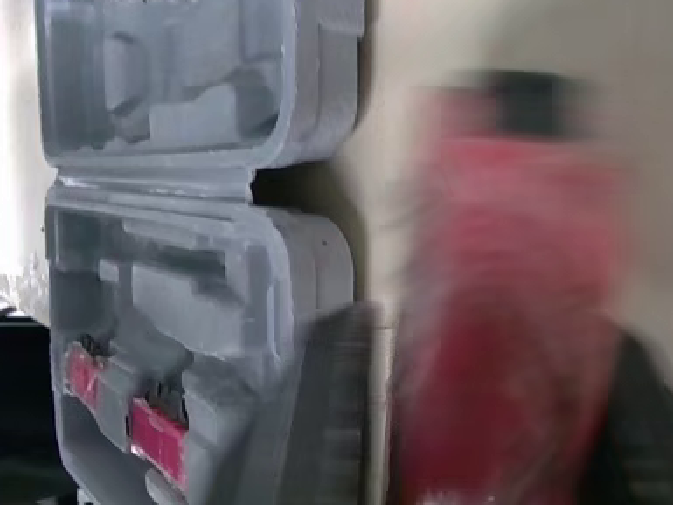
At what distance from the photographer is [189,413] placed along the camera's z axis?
0.658 ft

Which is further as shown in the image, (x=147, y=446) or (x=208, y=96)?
(x=147, y=446)

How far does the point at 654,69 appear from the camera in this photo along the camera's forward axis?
103 mm

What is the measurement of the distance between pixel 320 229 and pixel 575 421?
0.095 metres

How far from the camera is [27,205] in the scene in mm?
465

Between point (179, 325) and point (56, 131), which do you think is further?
point (56, 131)

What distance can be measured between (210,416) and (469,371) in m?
0.136

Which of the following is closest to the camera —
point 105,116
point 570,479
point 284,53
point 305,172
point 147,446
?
point 570,479

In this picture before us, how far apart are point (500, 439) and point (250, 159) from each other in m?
0.107

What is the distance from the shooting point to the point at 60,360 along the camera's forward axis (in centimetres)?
29.1

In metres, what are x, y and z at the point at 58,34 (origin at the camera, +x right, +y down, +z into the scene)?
(-0.114, -0.090, 0.291)

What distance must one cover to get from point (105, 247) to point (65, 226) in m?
0.018

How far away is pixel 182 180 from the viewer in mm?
193

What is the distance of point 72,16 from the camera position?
0.951ft

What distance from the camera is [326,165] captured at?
0.169 m

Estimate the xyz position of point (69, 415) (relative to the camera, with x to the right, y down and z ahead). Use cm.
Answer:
(-11.4, 6.9, 29.5)

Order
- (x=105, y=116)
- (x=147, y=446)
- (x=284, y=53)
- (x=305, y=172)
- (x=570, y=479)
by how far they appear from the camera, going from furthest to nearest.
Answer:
(x=105, y=116)
(x=147, y=446)
(x=305, y=172)
(x=284, y=53)
(x=570, y=479)

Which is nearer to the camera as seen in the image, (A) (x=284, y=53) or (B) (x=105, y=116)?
(A) (x=284, y=53)

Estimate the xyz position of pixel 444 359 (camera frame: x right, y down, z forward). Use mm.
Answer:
(11, 10, 66)

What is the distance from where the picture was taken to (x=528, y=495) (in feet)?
0.209

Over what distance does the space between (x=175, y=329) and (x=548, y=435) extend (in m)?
0.162

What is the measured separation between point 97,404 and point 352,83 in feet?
0.575

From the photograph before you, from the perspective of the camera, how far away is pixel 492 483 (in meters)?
0.064
